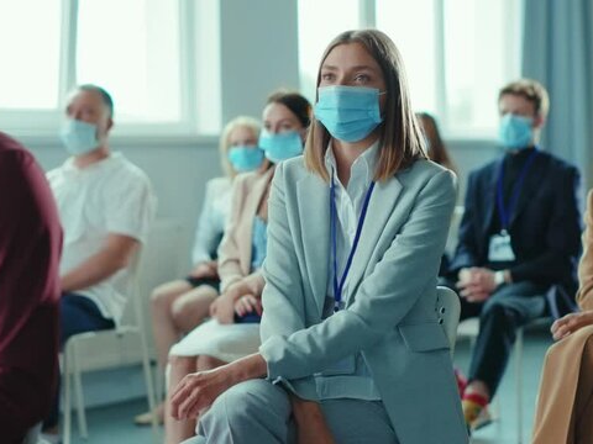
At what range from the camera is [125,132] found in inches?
199

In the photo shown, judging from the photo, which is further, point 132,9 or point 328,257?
point 132,9

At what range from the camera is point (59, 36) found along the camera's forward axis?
4.93 m

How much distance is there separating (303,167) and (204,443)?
26.4 inches

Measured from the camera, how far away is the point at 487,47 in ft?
23.2

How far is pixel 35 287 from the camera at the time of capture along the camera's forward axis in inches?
53.2

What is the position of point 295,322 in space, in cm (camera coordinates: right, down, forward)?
(0, 21, 226)

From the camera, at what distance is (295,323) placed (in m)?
2.26

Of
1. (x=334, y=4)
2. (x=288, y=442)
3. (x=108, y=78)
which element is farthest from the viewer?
(x=334, y=4)

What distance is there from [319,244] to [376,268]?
0.45 ft

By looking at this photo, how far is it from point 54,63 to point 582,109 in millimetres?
3365

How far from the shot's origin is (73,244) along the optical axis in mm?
4009

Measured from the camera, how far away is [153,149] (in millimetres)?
4981

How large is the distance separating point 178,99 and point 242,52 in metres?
0.41

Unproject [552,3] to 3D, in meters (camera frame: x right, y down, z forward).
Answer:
(1.60, -1.37, 6.67)

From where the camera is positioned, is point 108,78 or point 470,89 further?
point 470,89

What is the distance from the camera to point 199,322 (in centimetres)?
423

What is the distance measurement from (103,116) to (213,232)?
0.79 metres

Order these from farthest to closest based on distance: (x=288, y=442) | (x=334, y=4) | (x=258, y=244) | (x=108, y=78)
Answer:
(x=334, y=4), (x=108, y=78), (x=258, y=244), (x=288, y=442)

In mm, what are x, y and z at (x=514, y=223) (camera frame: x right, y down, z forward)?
(877, 7, 4298)

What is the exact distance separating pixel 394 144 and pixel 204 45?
3.09 m

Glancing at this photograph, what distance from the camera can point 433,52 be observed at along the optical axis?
6768mm
